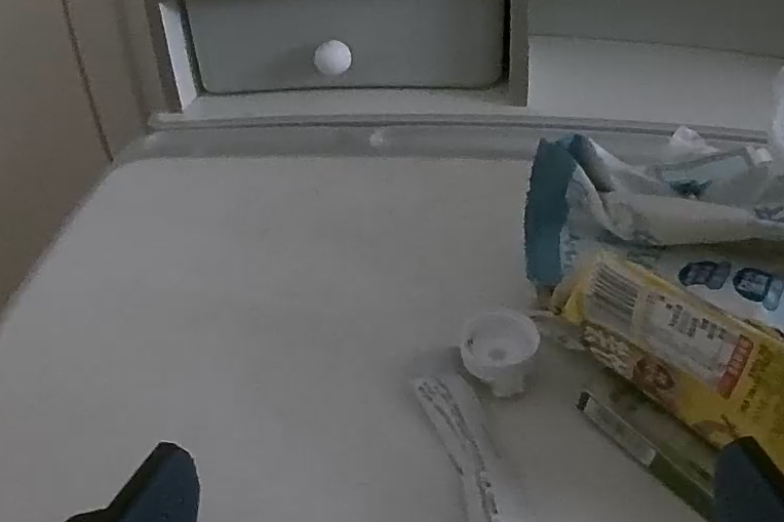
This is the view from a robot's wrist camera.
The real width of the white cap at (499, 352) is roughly 32 millimeters.
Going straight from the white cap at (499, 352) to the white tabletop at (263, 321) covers 108 millimeters.
